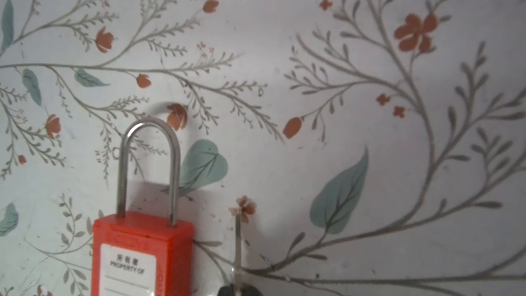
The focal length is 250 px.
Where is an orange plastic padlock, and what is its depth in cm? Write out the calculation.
Pixel: (142, 256)
Edges: (93, 232), (192, 238)
Size in pixels = √((192 − 93)² + (238 − 232)²) = 99 px
Actual size ≈ 4.1 cm
Depth = focal length × actual size ÷ size in pixels = 250 × 4.1 ÷ 99 = 10.4 cm
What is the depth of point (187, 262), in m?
0.108
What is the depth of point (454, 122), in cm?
8.3
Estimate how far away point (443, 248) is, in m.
0.085
